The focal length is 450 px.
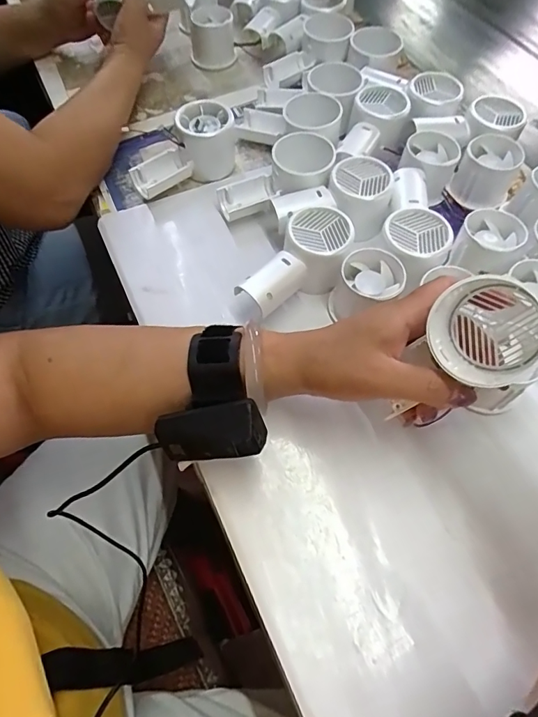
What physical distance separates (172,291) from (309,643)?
0.287 m

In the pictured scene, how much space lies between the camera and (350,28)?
1.680 ft

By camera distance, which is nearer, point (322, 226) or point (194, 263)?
point (322, 226)

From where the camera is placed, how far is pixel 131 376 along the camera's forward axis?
0.316 meters

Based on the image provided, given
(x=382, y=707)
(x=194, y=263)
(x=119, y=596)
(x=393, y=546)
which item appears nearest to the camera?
(x=382, y=707)

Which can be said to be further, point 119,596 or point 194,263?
point 119,596

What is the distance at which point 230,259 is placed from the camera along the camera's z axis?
417 millimetres

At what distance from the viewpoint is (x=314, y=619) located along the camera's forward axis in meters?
0.295

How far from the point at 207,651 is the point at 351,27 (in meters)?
0.730

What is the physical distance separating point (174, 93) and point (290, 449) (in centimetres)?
46.9

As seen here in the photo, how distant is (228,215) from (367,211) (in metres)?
0.130

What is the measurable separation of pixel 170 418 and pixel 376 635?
0.618ft

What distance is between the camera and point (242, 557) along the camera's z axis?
12.23 inches

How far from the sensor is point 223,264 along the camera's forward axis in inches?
16.35

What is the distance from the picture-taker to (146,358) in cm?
32.0

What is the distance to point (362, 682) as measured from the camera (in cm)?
28.2

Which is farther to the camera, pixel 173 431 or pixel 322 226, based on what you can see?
pixel 322 226

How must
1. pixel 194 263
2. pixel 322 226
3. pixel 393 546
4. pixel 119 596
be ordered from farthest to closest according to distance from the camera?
pixel 119 596 > pixel 194 263 > pixel 322 226 > pixel 393 546

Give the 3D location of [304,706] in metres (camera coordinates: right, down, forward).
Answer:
(0.021, 0.203, 0.276)

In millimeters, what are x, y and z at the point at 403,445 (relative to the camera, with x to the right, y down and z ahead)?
(101, 65, 348)

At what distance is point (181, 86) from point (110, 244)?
260 mm

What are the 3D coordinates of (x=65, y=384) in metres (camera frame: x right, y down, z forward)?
(-0.144, 0.018, 0.317)

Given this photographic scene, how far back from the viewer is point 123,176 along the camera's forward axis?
470mm
